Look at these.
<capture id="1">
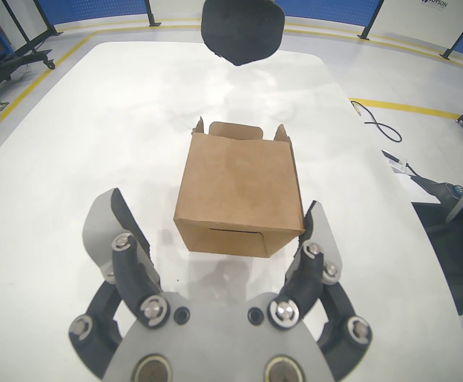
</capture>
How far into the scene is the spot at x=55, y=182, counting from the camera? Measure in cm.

20.5 cm.

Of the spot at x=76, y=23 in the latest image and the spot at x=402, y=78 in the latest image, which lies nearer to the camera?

The spot at x=402, y=78 in the latest image.

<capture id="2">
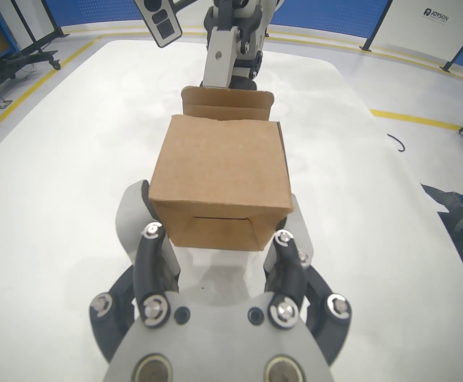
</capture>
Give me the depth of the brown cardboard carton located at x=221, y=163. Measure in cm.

10.6 cm.

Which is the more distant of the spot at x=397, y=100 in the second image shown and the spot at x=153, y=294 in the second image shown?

The spot at x=397, y=100 in the second image shown.

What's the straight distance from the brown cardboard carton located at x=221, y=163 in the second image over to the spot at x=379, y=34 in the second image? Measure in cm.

371.6 cm.

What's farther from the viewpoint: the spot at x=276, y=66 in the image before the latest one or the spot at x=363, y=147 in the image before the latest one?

The spot at x=276, y=66 in the image before the latest one.

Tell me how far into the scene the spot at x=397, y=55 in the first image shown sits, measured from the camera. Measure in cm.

195.4 cm.

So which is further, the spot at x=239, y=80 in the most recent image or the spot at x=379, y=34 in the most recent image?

The spot at x=379, y=34 in the most recent image.

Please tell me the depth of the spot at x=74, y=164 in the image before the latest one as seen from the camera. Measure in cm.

22.2 cm.

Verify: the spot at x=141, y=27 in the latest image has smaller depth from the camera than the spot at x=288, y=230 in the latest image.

No.

